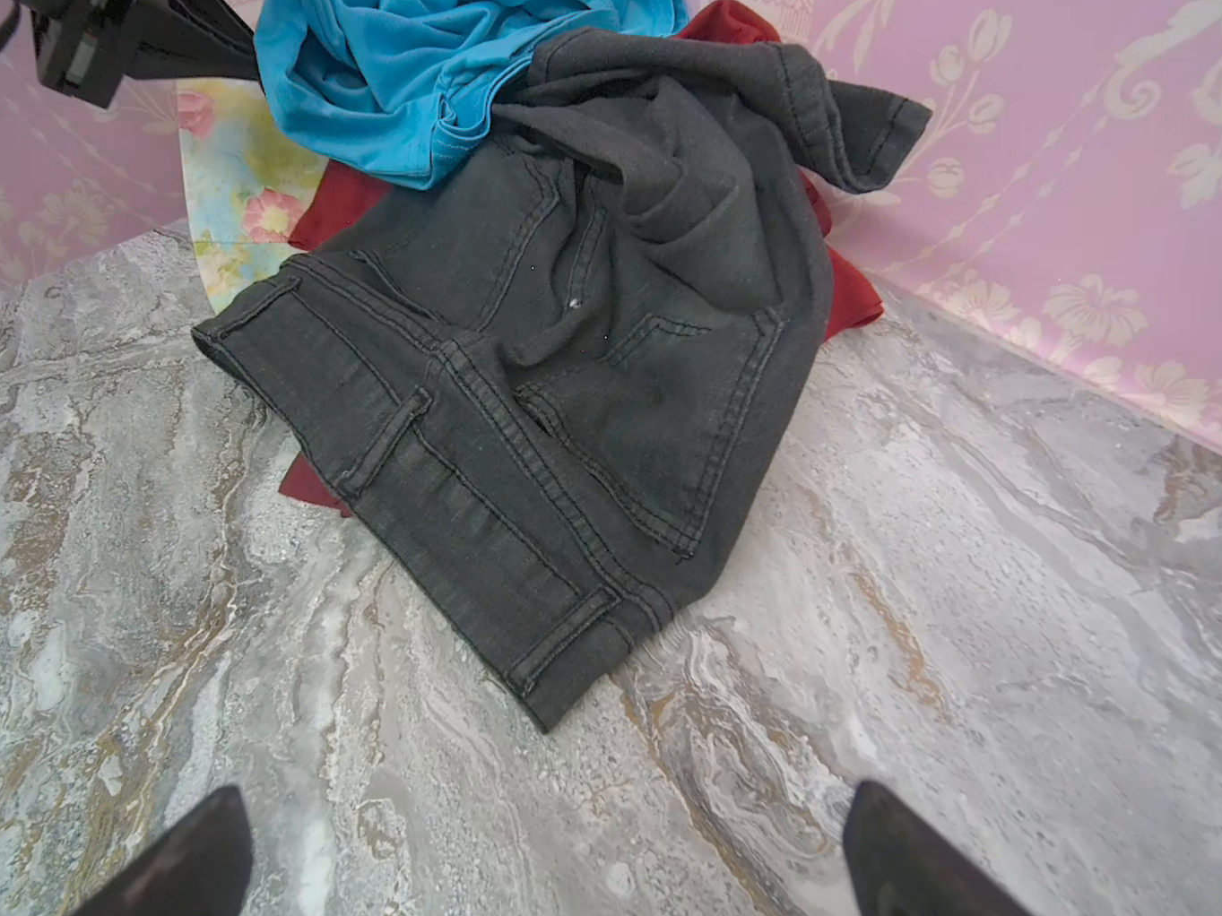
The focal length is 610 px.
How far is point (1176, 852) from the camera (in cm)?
22.9
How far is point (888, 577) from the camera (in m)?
0.299
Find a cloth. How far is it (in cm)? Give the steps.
Pixel: (528, 361)
Edges: (371, 531), (866, 87)
Apparent size = sqrt((866 - 371)^2 + (531 - 87)^2) = 665 px
Physical size ≈ 30.8 cm
Depth = focal length * physical size / apparent size = 610 * 30.8 / 665 = 28.3 cm
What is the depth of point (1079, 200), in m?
0.360
